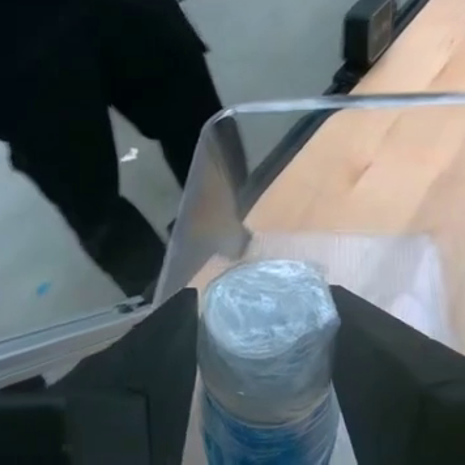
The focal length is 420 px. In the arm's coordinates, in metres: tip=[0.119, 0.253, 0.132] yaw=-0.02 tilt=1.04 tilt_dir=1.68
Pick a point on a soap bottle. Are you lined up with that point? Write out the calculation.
Soap bottle: at (268, 337)
Going straight down, the gripper lands at: (263, 304)
Offset right in the image ~ 0.002 m
Offset up in the image ~ -0.017 m
Image right, in the arm's axes = (cos(yaw), sin(yaw)) = (cos(-0.02), sin(-0.02)) = (1.000, -0.020)
Image up, in the arm's axes = (-sin(yaw), cos(yaw)) = (0.020, 1.000)
Move = offset right * image right + offset up * image up = 0.002 * (1.000, -0.020) + (-0.017) * (0.020, 1.000) = (0.002, -0.017) m
New position = tip + move = (0.119, 0.253) + (0.002, -0.017) = (0.121, 0.236) m
Distance to move = sqrt(0.002**2 + (-0.017)**2) = 0.017 m
Lined up (within 0.02 m)? 0.017 < 0.02, so yes
